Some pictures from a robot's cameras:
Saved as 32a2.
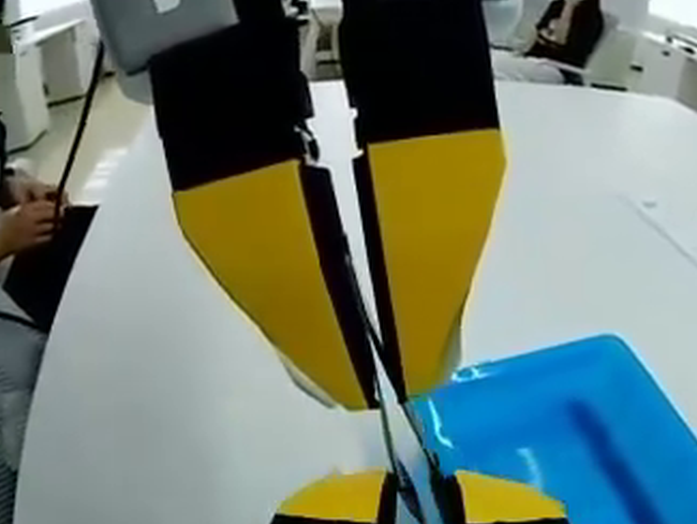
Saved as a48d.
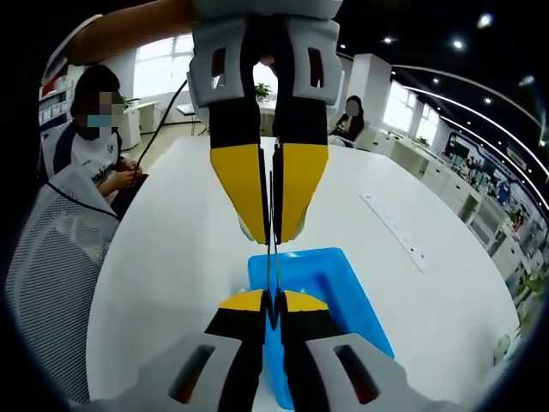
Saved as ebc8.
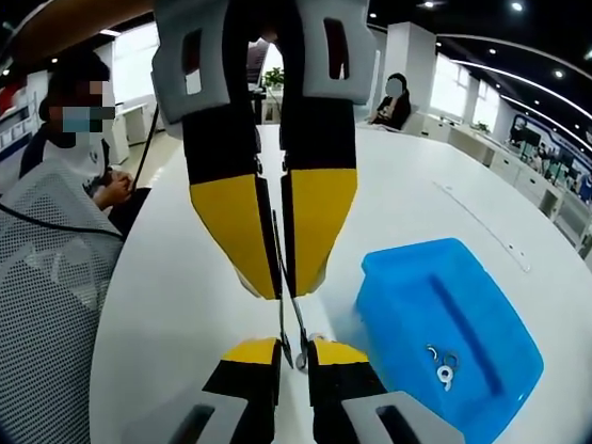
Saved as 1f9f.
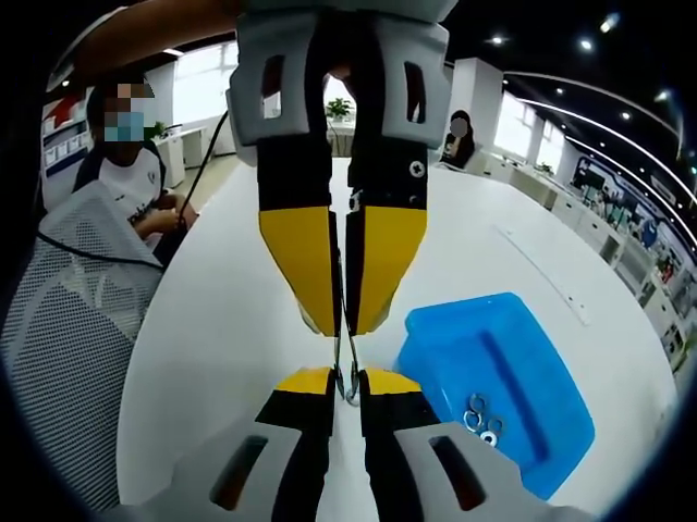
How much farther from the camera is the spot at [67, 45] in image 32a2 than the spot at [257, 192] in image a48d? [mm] 3080 mm
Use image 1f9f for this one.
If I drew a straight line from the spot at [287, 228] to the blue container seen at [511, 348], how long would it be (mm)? 215 mm
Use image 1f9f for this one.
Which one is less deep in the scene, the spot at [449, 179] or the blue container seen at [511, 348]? the blue container seen at [511, 348]
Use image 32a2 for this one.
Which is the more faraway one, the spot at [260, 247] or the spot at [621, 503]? the spot at [621, 503]
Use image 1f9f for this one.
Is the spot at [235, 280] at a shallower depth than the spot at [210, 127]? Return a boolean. true
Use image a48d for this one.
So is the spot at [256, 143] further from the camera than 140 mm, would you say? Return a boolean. false
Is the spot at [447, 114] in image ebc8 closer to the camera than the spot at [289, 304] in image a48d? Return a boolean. false
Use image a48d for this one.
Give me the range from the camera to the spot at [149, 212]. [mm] 292 mm
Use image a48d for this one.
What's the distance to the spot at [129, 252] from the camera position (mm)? 212 mm
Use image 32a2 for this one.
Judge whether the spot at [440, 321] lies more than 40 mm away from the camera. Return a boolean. true
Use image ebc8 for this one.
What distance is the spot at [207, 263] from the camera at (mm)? 214 mm
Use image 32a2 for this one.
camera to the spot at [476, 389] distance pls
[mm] 205 mm
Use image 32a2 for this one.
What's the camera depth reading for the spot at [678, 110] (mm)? 811 mm
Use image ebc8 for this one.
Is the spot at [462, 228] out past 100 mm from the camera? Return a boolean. true
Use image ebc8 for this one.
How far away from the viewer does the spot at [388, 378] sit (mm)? 127 mm
